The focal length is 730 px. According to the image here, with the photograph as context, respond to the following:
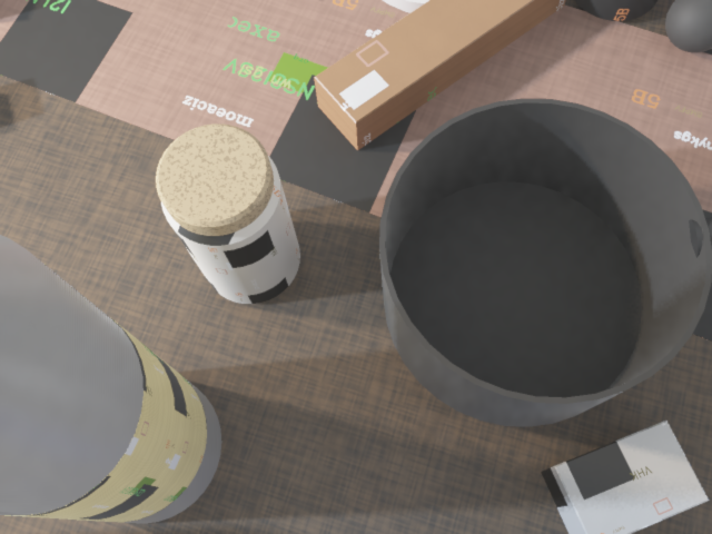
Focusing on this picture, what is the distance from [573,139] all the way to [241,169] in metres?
0.20

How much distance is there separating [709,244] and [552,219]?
120 millimetres

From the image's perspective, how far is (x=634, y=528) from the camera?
1.254ft

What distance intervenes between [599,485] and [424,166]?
0.653 ft

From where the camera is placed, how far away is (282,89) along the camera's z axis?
52.7 centimetres

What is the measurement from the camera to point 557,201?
1.590ft

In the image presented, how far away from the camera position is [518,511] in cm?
42.3

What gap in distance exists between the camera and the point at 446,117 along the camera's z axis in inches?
20.26

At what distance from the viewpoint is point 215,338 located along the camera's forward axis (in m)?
0.46

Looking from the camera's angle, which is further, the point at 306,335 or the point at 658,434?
the point at 306,335

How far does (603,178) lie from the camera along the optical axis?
44.7 cm

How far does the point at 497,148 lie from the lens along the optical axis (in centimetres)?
45.0

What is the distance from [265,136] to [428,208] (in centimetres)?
12.7

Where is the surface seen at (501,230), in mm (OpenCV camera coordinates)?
(95, -24, 479)

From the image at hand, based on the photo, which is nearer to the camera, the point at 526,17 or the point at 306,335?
the point at 306,335

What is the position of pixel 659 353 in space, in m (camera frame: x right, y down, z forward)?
(0.157, 0.045, 0.380)
